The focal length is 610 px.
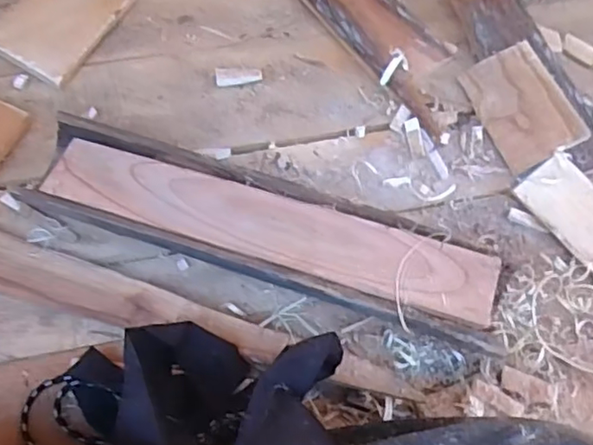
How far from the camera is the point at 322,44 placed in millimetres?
675

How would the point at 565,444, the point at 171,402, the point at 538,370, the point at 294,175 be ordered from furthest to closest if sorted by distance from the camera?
the point at 294,175 → the point at 538,370 → the point at 171,402 → the point at 565,444

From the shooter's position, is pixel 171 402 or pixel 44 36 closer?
pixel 171 402

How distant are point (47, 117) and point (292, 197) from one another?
0.258 metres

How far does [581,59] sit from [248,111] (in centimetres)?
36.9

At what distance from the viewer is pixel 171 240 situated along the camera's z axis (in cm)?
50.0

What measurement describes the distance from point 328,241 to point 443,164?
17.9 cm

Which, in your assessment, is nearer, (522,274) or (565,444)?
(565,444)

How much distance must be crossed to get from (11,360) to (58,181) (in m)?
0.159

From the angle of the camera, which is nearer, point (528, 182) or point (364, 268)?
point (364, 268)

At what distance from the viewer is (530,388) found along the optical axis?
52.6 cm

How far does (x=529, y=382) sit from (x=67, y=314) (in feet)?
1.316

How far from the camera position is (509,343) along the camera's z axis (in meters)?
0.550

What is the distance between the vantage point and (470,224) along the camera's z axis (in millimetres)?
606

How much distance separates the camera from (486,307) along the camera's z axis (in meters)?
0.498

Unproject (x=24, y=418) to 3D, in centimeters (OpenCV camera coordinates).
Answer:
(-22.1, 15.9, 46.7)

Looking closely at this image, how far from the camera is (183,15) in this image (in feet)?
2.198

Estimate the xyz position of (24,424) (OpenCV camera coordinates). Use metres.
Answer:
(-0.220, 0.164, 0.466)

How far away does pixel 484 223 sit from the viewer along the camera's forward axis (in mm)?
610

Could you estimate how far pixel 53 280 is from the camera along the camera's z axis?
1.681 ft

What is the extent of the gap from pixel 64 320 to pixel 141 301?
0.235 feet

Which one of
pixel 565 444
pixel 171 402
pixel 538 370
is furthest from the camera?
pixel 538 370

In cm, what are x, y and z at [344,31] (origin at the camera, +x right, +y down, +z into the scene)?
(4.9, -20.2, 66.8)
